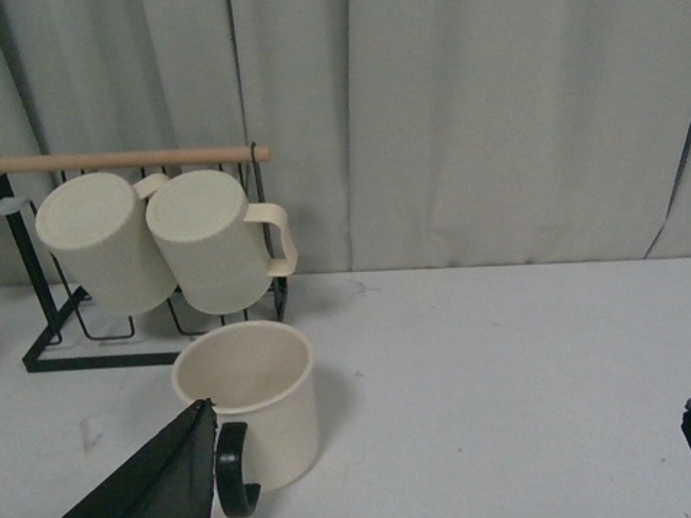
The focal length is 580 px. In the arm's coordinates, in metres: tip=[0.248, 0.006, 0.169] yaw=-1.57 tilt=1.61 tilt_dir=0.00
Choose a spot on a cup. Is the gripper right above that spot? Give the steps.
Cup: pixel (256, 389)
Spot straight below the gripper: below the image
Error right in the image: about -0.112 m
Error up in the image: about 0.278 m
Image right, in the arm's axes = (cos(yaw), sin(yaw)) = (cos(-1.57), sin(-1.57)) = (0.001, -1.000)
Image up, in the arm's axes = (-sin(yaw), cos(yaw)) = (1.000, 0.001)
Move = error right * image right + error up * image up = -0.112 * (0.001, -1.000) + 0.278 * (1.000, 0.001) = (0.278, 0.112) m
Target = tip + move = (0.248, 0.006) + (0.278, 0.112) = (0.526, 0.118) m
Distance to move = sqrt(0.278^2 + 0.112^2) = 0.300 m
Lined up (within 0.02 m)? 0.300 >= 0.02, so no
